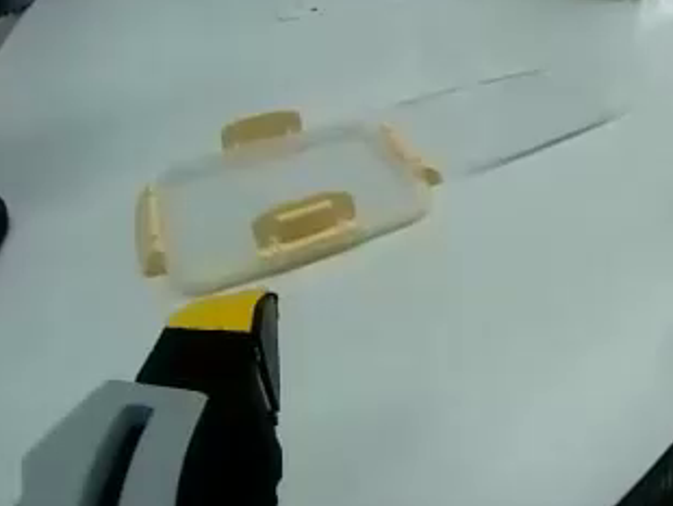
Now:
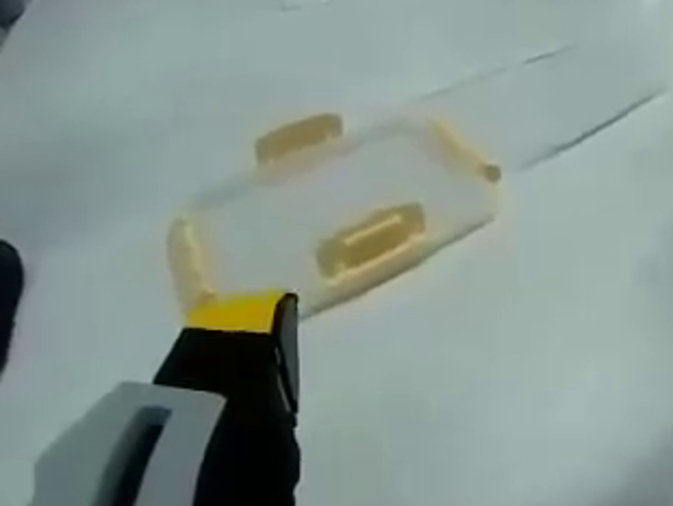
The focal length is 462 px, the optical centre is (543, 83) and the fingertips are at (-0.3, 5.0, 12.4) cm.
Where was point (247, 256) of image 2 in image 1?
[201, 227]
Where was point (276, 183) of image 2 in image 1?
[236, 168]
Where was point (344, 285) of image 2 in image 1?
[276, 258]
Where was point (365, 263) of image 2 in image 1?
[297, 241]
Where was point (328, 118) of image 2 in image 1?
[290, 115]
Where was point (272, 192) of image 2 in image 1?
[230, 175]
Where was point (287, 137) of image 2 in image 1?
[251, 128]
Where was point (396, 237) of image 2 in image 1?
[326, 220]
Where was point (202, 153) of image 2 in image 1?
[179, 136]
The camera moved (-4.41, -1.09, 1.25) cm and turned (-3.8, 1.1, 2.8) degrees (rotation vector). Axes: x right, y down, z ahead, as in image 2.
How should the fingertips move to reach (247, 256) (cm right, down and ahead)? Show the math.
Match in image 1: (201, 227)
Lens distortion: too large to triangulate
Estimated depth ~ 19.7 cm
Right of the camera ~ -15.8 cm
Down from the camera ~ 9.3 cm
From the fingertips = (right, down, depth) - fingertips = (-15.8, 9.3, 19.7) - (-0.3, 5.0, 12.4) = (-15.5, 4.3, 7.3) cm
Would the fingertips close on that exact spot? no
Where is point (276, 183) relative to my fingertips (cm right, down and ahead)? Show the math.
Match in image 1: (236, 168)
Lens distortion: too large to triangulate
Estimated depth ~ 24.8 cm
Right of the camera ~ -16.6 cm
Down from the camera ~ 6.2 cm
From the fingertips = (right, down, depth) - fingertips = (-16.6, 6.2, 24.8) - (-0.3, 5.0, 12.4) = (-16.3, 1.2, 12.4) cm
Would the fingertips close on that exact spot? no
